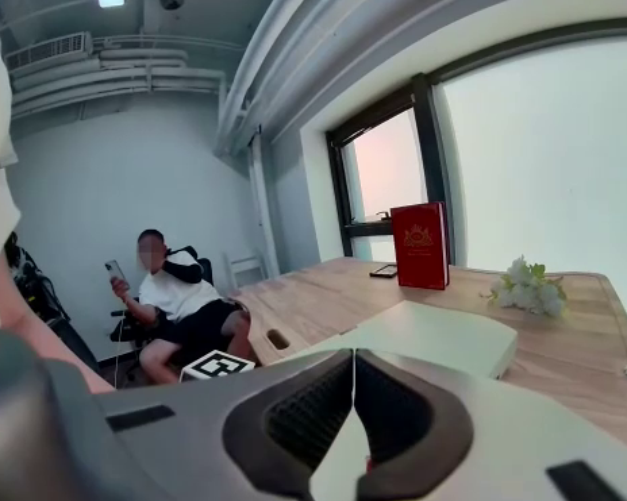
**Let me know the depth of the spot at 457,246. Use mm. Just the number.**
994

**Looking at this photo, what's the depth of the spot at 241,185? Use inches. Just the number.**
92.3

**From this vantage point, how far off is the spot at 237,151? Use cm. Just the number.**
215.1

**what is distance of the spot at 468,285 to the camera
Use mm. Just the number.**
508

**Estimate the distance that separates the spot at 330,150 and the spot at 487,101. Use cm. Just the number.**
123.0

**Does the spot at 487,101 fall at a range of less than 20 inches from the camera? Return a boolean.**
false

